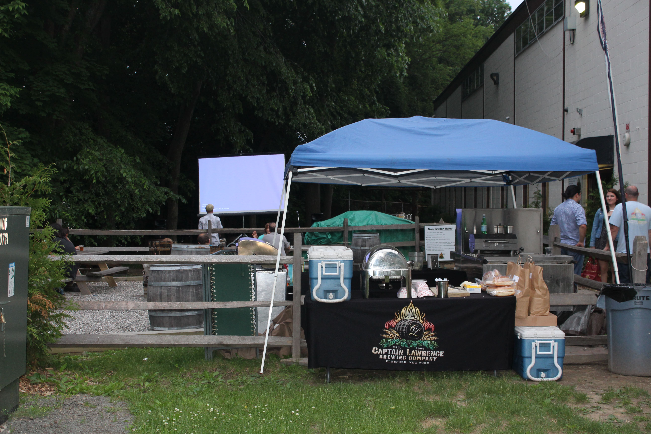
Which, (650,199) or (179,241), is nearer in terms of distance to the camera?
(650,199)

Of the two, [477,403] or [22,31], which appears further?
[22,31]

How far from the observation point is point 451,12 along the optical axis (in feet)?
167

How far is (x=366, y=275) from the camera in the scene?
16.9 ft

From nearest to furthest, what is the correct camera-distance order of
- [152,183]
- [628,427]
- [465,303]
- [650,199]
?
[628,427] < [465,303] < [650,199] < [152,183]

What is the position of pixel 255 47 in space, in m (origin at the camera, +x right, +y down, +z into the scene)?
(-2.12, -5.11, 16.09)

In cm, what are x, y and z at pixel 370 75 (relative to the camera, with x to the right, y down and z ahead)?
(158, -500, 1891)

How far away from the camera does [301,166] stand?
5.95m

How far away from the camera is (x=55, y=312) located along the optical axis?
5.71 metres

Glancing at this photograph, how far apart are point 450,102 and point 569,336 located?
2839cm

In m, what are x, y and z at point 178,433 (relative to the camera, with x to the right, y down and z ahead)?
(-1.01, 1.49, 3.68)

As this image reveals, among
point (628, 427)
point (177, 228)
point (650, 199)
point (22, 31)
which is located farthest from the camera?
point (177, 228)

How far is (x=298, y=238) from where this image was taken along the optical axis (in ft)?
17.2

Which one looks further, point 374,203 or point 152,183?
point 374,203

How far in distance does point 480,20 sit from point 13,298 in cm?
6184

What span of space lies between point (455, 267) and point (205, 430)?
473 centimetres

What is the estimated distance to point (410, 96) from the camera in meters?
33.4

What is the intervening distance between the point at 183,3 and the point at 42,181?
8610 mm

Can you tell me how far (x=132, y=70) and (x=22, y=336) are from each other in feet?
48.4

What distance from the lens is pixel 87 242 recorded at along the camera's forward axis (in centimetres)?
1434

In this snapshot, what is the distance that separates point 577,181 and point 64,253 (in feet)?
37.8

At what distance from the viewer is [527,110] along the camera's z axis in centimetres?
1784

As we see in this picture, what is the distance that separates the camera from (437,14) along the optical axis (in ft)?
61.7
